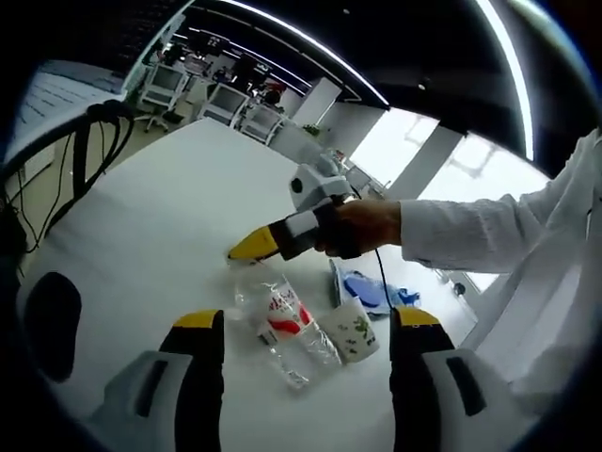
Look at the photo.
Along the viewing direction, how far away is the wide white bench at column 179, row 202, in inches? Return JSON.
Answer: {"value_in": 10.9}
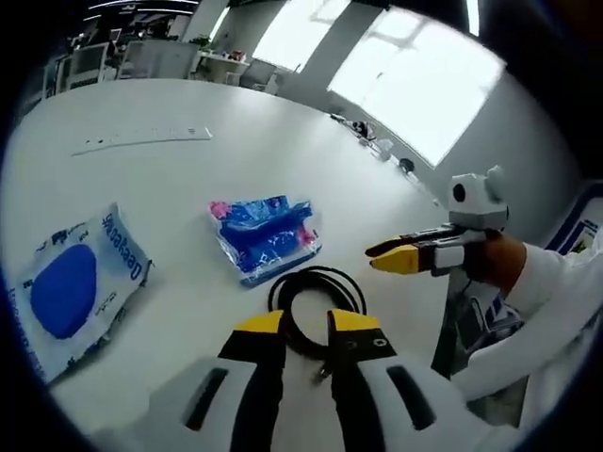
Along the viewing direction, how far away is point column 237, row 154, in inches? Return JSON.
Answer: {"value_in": 13.6}
